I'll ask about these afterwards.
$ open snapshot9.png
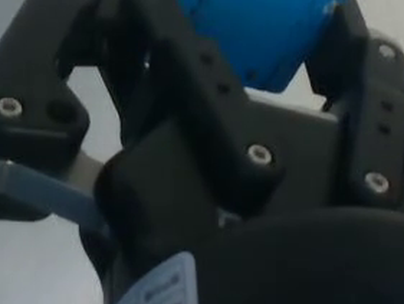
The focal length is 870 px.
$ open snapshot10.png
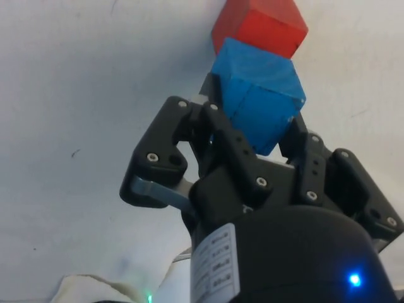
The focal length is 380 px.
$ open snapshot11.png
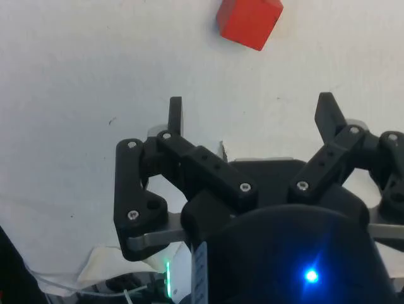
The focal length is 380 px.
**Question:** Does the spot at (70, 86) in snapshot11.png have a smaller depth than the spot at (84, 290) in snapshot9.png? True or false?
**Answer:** True.

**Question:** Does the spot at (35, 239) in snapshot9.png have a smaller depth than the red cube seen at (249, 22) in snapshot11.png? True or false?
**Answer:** False.

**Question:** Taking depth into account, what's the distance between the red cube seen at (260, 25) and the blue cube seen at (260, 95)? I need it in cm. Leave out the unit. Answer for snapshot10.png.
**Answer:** 6.8

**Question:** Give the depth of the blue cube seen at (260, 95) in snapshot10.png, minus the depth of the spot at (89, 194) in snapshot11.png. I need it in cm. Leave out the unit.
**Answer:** -38.9

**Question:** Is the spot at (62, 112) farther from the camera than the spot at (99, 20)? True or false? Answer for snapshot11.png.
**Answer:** True.

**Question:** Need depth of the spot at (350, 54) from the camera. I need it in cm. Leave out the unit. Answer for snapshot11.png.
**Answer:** 47.5

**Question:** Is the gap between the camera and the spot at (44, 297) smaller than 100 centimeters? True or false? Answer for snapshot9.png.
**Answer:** True.

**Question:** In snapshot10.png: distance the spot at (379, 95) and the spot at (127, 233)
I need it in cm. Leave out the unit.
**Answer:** 35.5

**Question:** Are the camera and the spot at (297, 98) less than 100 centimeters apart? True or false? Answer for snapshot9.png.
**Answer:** True.

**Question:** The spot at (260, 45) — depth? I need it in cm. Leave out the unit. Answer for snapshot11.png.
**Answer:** 40.5

